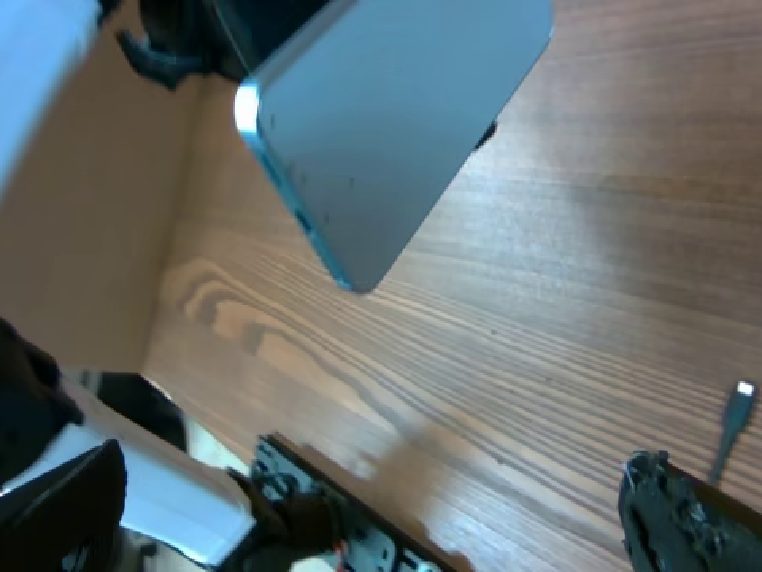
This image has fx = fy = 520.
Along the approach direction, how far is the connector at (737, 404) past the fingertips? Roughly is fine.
Approx. 20 cm
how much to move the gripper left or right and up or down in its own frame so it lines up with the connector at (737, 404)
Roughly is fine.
23 cm to the right, then 14 cm down
